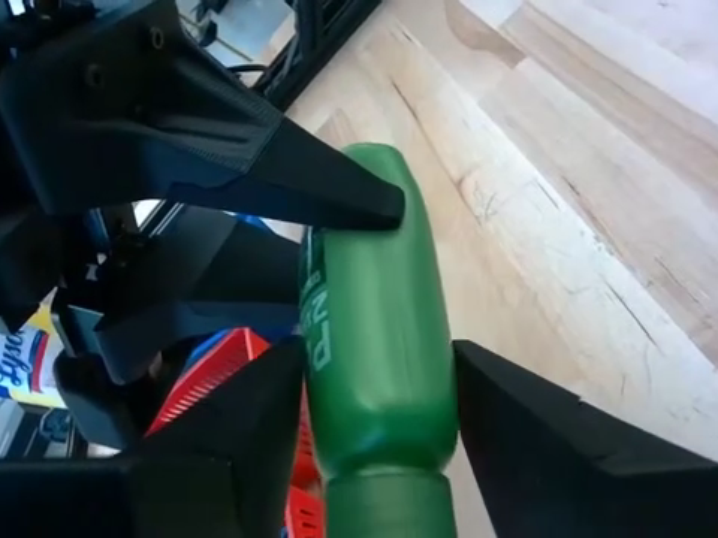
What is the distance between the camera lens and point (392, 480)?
0.078 m

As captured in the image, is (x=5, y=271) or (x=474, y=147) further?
(x=474, y=147)

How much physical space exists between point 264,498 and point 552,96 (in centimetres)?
30.8

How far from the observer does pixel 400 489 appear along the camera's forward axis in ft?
0.254

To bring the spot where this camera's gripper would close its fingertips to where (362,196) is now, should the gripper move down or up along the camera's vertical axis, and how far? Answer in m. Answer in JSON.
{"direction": "up", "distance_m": 0.036}

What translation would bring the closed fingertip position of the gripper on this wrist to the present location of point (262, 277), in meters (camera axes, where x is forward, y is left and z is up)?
(0.029, 0.032, 0.018)

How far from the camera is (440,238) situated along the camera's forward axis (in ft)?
1.073

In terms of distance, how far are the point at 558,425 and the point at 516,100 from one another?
0.987 ft

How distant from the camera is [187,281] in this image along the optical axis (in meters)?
0.136

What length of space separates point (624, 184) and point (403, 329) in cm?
21.7

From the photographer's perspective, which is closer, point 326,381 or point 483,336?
point 326,381

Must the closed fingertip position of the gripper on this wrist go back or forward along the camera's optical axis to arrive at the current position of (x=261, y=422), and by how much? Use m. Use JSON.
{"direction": "back", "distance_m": 0.041}

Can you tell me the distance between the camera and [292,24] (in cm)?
61.3

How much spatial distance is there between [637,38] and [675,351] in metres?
0.183

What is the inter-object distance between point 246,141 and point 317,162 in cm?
1.7

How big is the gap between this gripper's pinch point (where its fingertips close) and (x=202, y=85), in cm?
7.6

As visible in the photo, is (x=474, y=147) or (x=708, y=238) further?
(x=474, y=147)

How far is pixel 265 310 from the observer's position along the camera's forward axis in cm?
13.2

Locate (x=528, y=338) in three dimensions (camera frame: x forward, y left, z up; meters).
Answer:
(0.261, -0.089, -0.037)

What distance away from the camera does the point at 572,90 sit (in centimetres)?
30.1

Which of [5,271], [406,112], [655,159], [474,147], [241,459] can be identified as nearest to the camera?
[241,459]

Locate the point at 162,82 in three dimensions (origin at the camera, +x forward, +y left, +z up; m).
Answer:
(0.113, 0.047, 0.044)

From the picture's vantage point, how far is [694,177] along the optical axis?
0.236 m

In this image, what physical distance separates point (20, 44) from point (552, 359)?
9.61 inches

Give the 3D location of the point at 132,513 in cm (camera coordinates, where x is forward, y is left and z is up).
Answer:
(3.5, 1.7, -1.8)

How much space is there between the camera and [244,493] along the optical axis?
0.062 meters

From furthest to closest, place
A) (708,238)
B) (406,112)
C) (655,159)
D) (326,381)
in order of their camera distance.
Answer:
(406,112), (655,159), (708,238), (326,381)
